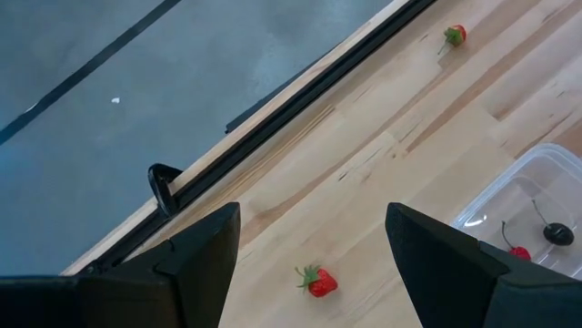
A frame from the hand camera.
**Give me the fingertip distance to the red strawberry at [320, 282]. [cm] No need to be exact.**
26 cm in a straight line.

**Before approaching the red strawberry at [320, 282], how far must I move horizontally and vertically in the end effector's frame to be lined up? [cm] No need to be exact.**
The sideways and vertical offset from the gripper's axis to the red strawberry at [320, 282] is 2 cm to the right and 19 cm down.

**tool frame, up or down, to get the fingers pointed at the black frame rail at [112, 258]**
For pointing at the black frame rail at [112, 258], the required vertical shift in the gripper's frame is down.

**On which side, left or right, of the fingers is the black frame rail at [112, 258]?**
From what I can see, left.

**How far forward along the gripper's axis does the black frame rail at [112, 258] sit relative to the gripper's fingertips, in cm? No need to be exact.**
It's 23 cm.

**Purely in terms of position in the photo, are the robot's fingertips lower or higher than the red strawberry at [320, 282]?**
The robot's fingertips are higher in the photo.

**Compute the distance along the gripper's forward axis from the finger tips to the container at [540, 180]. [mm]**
It's 232 mm.

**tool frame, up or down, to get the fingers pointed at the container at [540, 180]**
For pointing at the container at [540, 180], the required vertical shift in the gripper frame is down.

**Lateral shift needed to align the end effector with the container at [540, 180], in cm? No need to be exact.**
For the container at [540, 180]: 29 cm to the right.

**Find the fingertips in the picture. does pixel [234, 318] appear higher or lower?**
In the picture, pixel [234, 318] appears lower than the fingertips.

